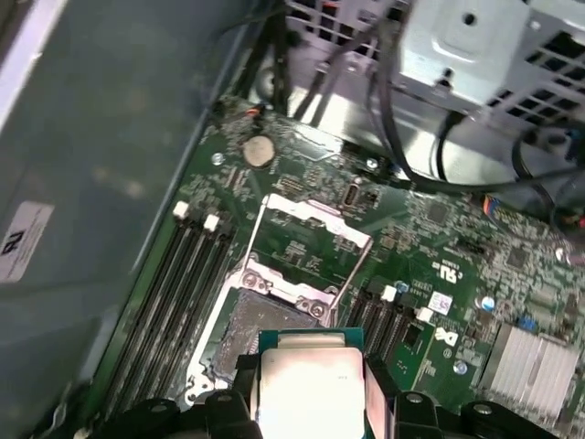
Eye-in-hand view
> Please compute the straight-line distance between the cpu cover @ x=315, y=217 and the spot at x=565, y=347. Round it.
about 0.18 m
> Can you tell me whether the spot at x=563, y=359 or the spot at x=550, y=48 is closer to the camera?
the spot at x=550, y=48
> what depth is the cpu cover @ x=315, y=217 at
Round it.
about 0.24 m
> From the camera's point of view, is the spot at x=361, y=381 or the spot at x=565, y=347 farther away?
the spot at x=565, y=347
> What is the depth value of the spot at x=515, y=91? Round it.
about 0.22 m
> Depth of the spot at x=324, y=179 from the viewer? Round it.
about 0.24 m
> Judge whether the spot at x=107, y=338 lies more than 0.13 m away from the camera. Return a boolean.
true
